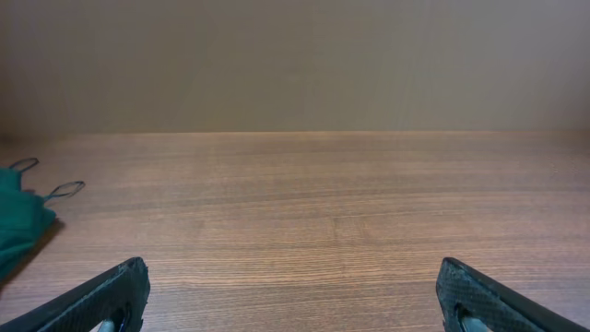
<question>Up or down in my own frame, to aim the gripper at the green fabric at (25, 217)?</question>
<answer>It's down.</answer>
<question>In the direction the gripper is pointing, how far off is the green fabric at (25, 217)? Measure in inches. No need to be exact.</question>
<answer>8 in forward.</answer>
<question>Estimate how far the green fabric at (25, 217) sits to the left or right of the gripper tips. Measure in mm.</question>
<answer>Estimate: 299 mm left.</answer>
